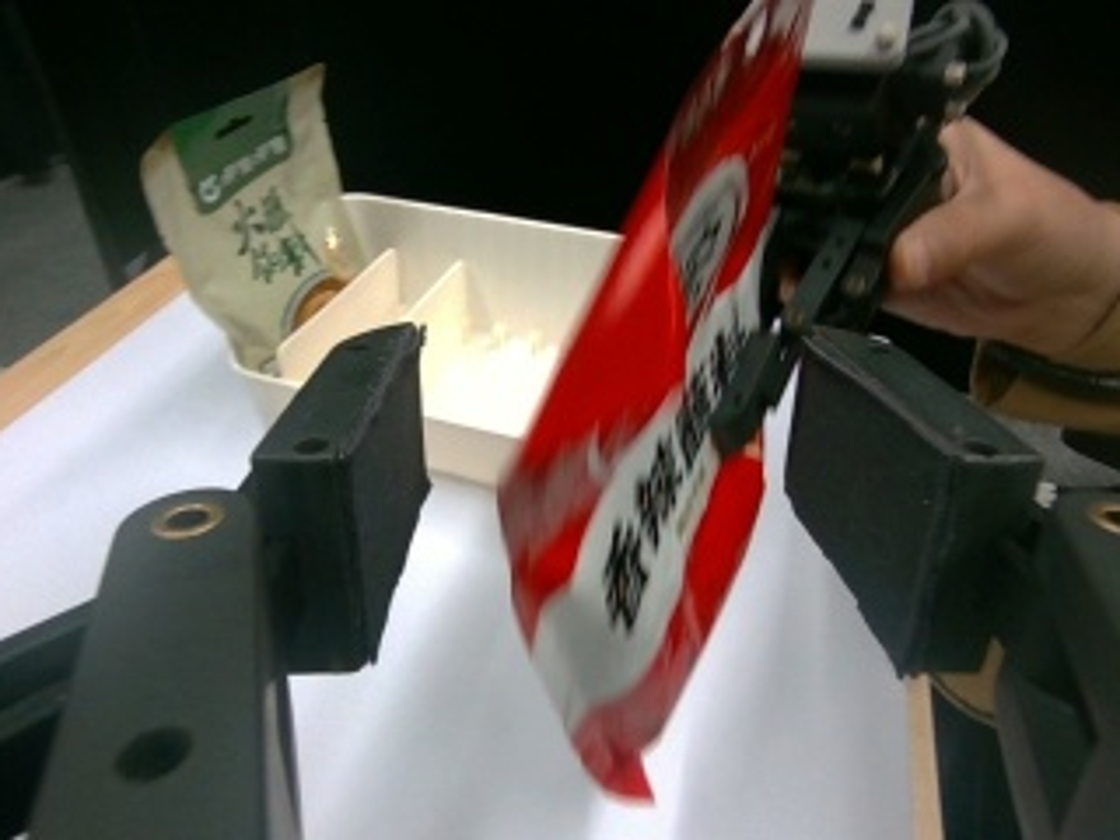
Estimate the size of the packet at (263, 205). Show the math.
Actual span ≈ 12.0 cm
Edges: (223, 106), (309, 317)
Apparent span = sqrt((309 - 223)^2 + (317 - 106)^2) = 228 px
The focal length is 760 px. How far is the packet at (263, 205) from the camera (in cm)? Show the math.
Depth = focal length * actual span / apparent span = 760 * 12.0 / 228 = 40.0 cm
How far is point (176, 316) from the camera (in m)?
0.543
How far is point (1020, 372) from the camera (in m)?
0.360
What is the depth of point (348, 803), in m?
0.286
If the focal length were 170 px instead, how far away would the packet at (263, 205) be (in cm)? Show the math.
Depth = focal length * actual span / apparent span = 170 * 12.0 / 228 = 8.9 cm
